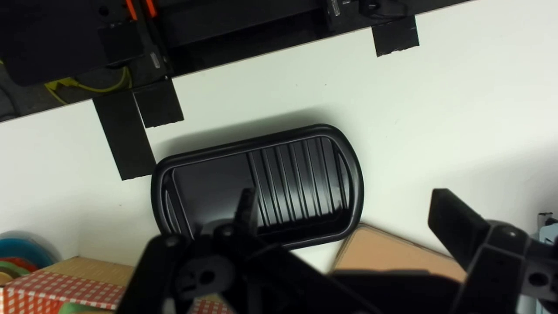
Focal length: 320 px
Estimate the distance between the camera and the black grill pan seen at (257, 179). A rough figure will do. 41cm
Find the brown board. Give the pixel, then the depth in centimeters. (390, 251), 43cm
